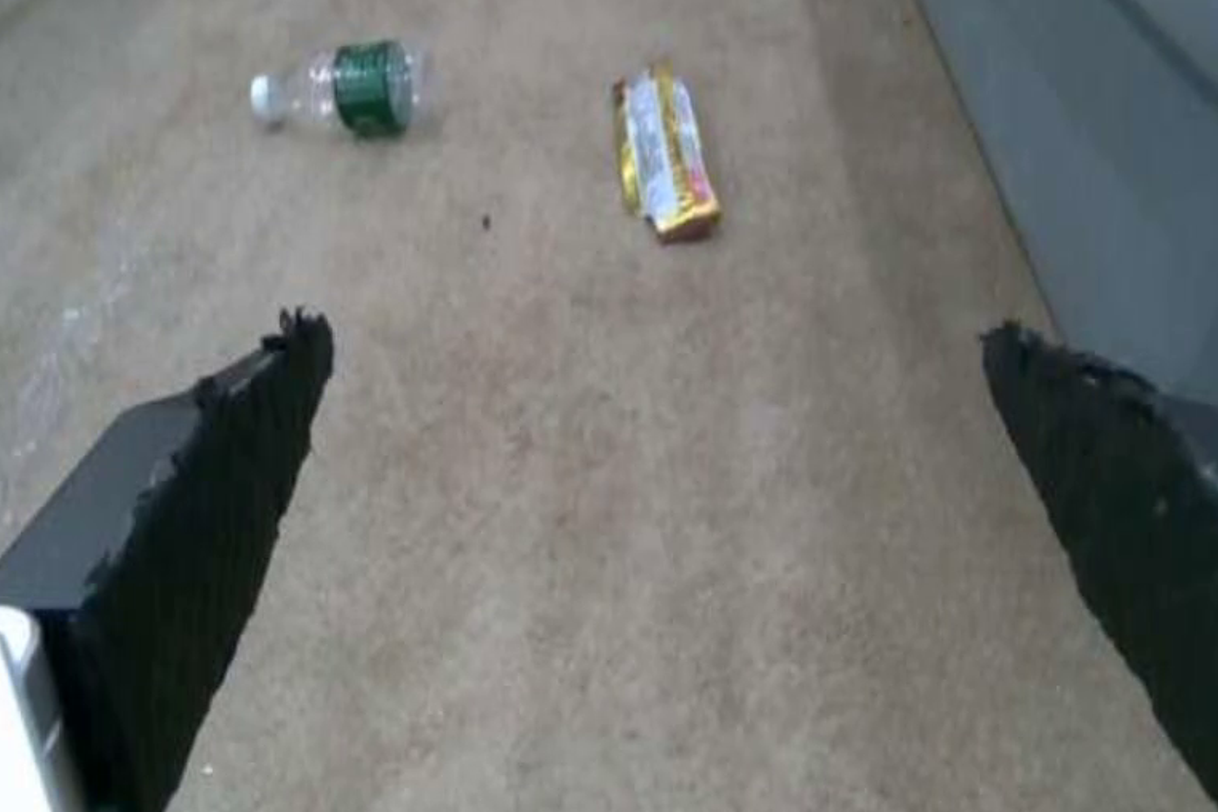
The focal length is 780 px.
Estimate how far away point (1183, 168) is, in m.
0.412
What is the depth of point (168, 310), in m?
0.615
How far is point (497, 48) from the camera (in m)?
0.843
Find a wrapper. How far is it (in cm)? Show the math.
Position in the image: (664, 157)
Edge pixels: (619, 166), (702, 144)
Apparent size = sqrt((702 - 619)^2 + (166 - 144)^2) = 86 px
Physical size ≈ 7.4 cm
Depth = focal length * physical size / apparent size = 780 * 7.4 / 86 = 67.1 cm
